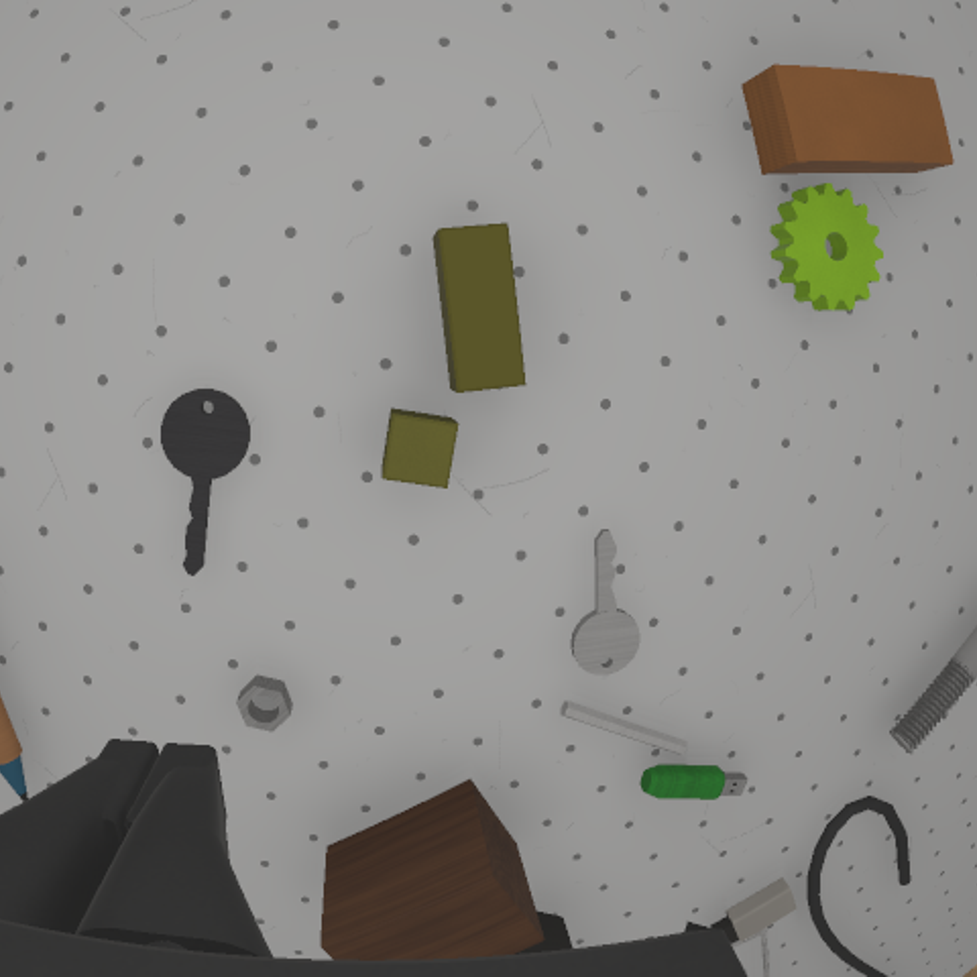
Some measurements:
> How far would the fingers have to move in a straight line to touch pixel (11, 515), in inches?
Something like 6.0 in.
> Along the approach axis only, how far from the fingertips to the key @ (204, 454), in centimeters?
11.7 cm along the approach axis.
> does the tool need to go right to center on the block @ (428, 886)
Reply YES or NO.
YES.
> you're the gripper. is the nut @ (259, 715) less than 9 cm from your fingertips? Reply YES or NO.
NO.
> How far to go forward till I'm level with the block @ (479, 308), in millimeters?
104 mm in the pointing direction.
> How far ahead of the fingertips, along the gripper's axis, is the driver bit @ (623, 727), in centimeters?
Close to 11.9 cm.
